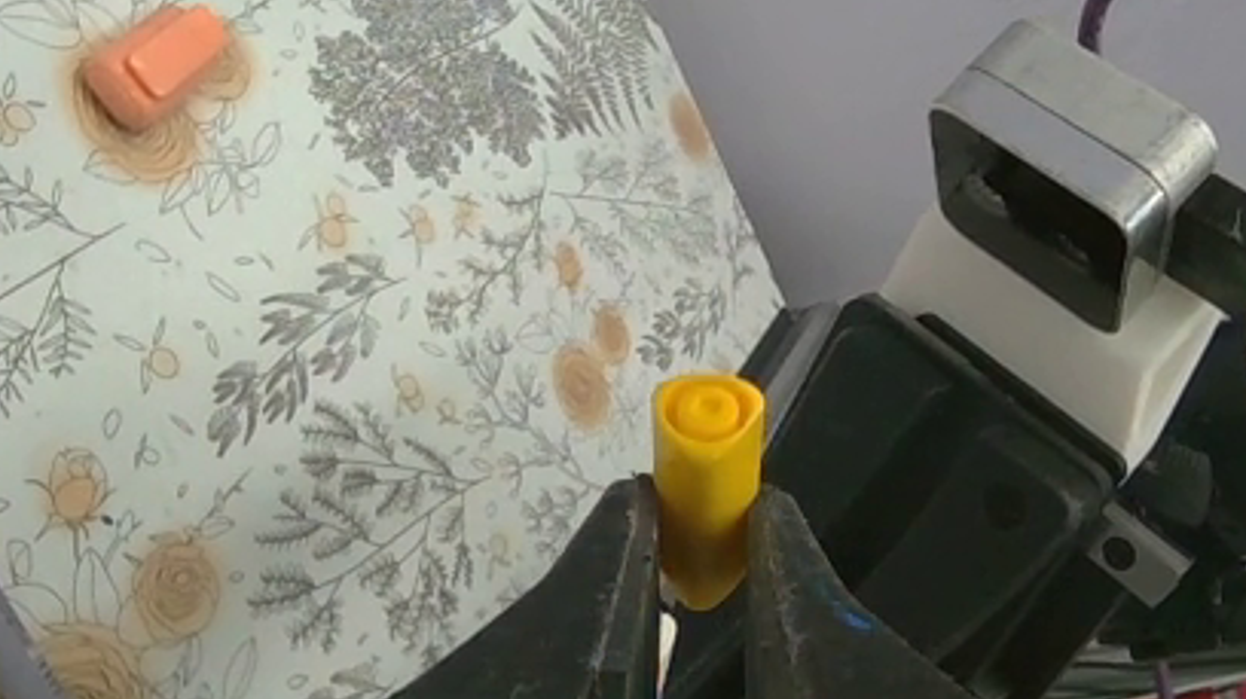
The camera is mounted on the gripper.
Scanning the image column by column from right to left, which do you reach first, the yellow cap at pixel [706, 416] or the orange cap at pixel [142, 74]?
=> The yellow cap
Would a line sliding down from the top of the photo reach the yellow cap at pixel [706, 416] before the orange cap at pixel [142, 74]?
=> No
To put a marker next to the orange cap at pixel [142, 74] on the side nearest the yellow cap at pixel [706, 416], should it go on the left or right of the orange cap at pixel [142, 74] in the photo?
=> Right
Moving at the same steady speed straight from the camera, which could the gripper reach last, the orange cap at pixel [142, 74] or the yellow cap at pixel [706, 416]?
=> The orange cap
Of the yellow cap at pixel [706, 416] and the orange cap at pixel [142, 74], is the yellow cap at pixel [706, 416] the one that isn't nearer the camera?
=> No
